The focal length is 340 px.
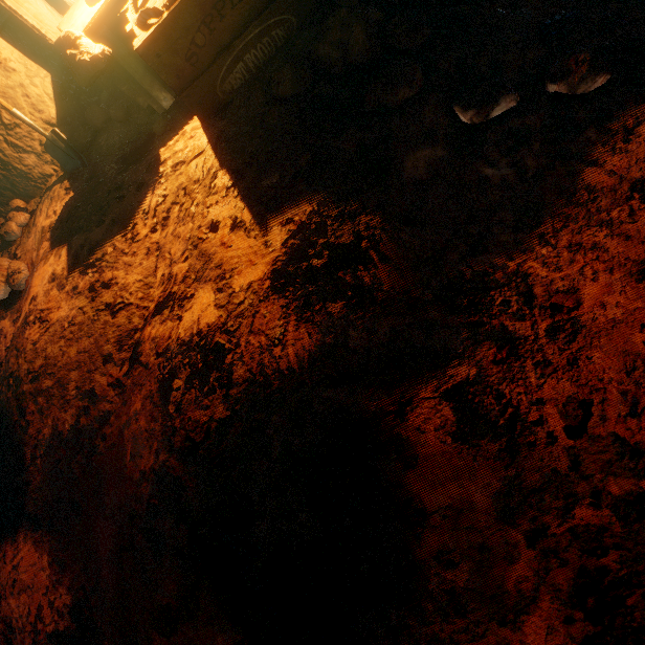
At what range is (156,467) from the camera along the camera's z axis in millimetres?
1470

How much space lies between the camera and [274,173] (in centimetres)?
160

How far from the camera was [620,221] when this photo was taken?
3.67 ft

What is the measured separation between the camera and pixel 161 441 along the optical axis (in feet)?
4.86

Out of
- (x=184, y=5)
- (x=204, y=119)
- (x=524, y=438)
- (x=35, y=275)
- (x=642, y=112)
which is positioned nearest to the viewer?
(x=524, y=438)

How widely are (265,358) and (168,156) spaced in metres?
1.72

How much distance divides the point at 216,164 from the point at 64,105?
83.0 inches

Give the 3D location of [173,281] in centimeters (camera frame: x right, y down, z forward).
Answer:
(-84, -23, 186)

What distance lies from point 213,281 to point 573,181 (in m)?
1.52

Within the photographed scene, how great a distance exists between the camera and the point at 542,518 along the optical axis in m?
0.99

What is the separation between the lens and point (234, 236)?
1613 millimetres

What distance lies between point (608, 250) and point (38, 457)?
2.79 metres

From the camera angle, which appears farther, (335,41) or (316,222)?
(335,41)

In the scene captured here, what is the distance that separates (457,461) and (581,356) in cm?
52

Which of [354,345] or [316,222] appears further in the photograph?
[316,222]

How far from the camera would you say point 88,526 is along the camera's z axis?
5.27ft

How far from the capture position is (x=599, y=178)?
116 centimetres

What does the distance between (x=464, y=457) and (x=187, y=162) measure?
6.99 ft

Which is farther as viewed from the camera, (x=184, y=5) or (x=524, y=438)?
(x=184, y=5)

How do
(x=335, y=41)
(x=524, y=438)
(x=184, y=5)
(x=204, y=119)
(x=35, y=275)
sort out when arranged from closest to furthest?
(x=524, y=438) < (x=335, y=41) < (x=184, y=5) < (x=204, y=119) < (x=35, y=275)

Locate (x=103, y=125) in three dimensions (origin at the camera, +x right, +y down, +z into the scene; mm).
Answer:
(-1874, -1685, 2832)

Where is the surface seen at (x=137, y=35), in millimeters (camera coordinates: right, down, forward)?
(-1046, -1625, 1872)

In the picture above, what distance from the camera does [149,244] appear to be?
208cm
